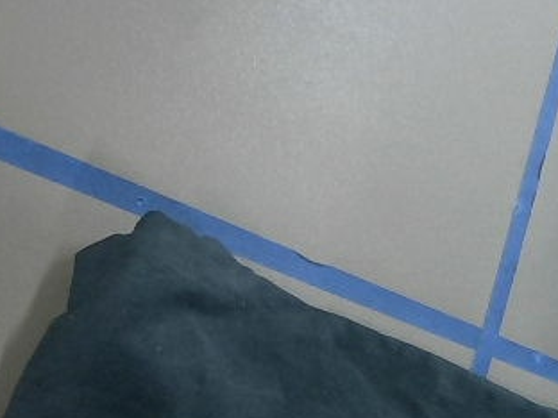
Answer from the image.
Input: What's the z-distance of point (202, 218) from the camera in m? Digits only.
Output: 0.300
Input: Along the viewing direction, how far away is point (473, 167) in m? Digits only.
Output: 0.360
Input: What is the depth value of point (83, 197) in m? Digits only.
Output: 0.279
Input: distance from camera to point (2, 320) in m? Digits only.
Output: 0.265
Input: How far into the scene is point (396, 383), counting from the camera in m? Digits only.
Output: 0.323
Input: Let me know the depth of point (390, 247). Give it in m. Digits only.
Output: 0.338
